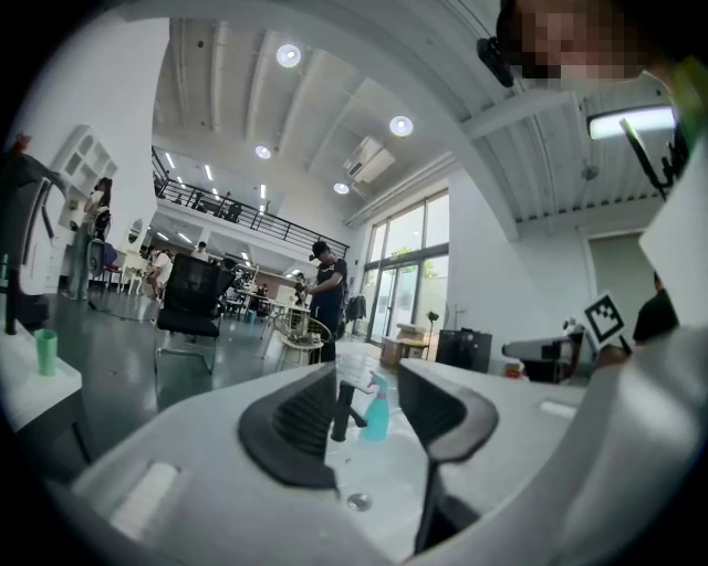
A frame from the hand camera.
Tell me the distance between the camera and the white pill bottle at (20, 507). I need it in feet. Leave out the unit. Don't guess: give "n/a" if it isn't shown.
n/a
